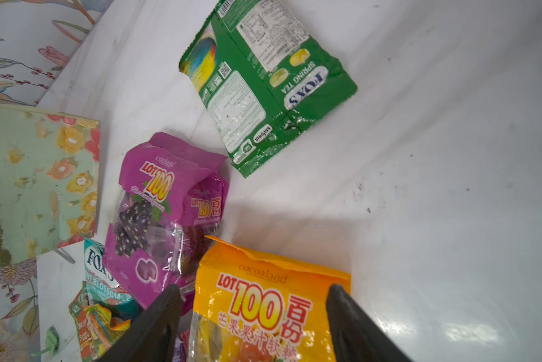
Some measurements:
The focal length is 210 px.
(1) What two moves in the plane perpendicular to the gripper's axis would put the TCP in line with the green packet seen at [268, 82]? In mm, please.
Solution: 19 mm right, 74 mm up
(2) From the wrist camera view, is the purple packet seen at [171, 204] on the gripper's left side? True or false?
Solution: true
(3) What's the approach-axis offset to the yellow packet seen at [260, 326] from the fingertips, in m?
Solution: 0.032 m
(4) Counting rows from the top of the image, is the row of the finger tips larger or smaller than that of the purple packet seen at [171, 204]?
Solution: larger
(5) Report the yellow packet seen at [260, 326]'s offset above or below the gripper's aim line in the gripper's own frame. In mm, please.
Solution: 77 mm down
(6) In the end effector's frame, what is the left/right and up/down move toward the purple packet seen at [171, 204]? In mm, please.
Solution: 78 mm left, 28 mm down
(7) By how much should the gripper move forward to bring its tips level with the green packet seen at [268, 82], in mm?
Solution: 149 mm
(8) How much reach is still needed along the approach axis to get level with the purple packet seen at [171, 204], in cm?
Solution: 11.3 cm
